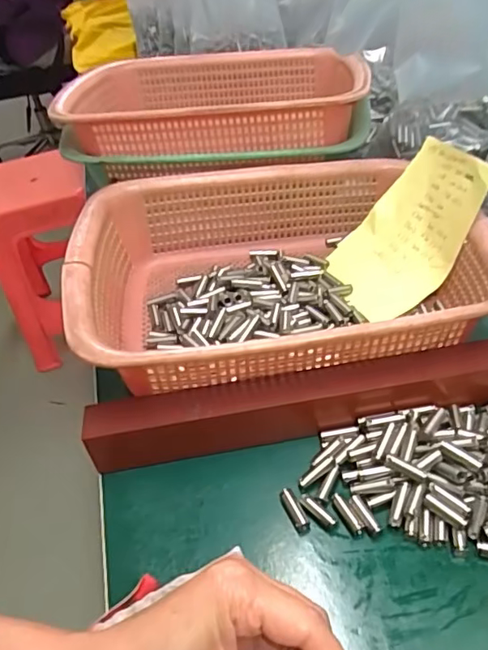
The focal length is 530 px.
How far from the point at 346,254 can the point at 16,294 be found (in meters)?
1.17

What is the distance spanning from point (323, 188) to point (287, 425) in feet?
0.78

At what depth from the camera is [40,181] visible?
1371 millimetres

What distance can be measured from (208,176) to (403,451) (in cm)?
28.6

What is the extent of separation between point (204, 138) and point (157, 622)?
1.296 ft

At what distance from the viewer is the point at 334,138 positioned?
49.1 cm

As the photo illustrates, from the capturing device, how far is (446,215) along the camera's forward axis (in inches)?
16.29

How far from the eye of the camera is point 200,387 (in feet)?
1.10

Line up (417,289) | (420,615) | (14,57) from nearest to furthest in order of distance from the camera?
(420,615) < (417,289) < (14,57)

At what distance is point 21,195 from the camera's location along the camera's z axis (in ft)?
4.29

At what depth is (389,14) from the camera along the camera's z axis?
22.27 inches

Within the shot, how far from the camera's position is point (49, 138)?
7.878 ft

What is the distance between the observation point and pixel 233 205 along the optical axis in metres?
0.47

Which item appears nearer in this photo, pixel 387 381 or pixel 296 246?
pixel 387 381

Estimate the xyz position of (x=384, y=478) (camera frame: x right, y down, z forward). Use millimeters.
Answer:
(82, 89, 302)

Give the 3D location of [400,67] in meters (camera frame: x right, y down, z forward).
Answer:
(0.153, -0.251, 0.508)

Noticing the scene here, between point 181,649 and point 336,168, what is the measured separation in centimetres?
39.2

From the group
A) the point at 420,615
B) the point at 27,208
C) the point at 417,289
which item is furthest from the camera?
the point at 27,208

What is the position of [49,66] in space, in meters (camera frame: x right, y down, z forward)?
(-0.711, -0.951, 2.019)

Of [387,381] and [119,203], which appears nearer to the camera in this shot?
[387,381]

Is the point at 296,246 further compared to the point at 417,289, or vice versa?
the point at 296,246

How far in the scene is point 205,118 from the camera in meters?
0.46

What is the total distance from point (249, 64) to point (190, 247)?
27.5cm
